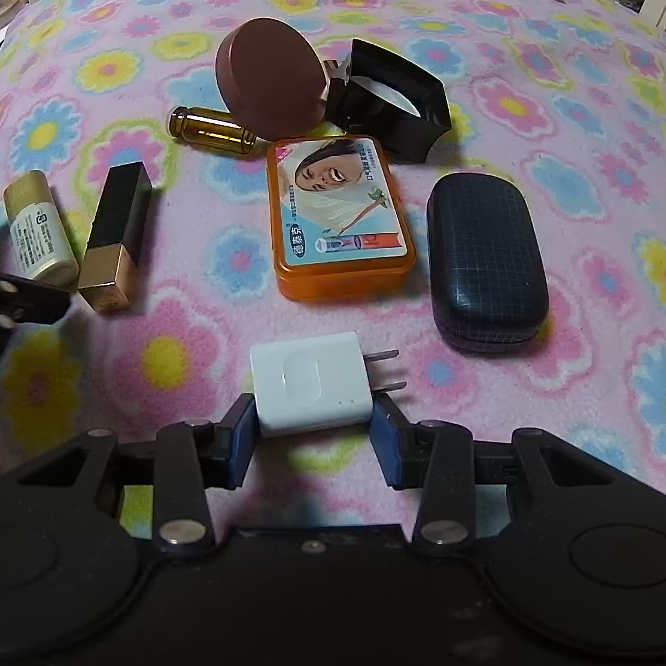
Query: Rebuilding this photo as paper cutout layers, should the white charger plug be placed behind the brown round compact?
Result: no
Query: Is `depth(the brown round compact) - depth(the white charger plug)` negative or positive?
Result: positive
